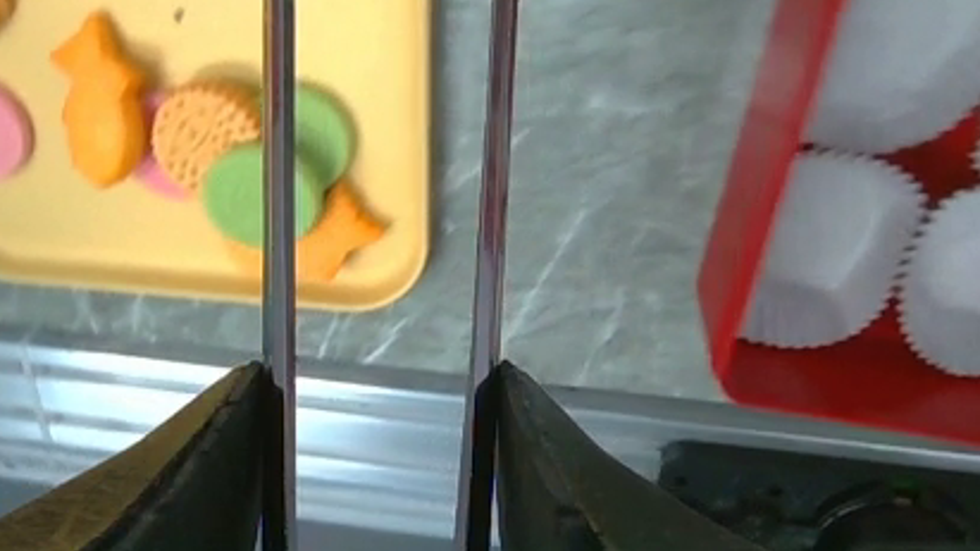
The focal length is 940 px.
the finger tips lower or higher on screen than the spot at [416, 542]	Higher.
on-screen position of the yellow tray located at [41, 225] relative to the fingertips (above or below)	Above.
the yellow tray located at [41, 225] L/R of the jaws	Left.
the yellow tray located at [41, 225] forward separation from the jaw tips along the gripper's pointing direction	198 mm.
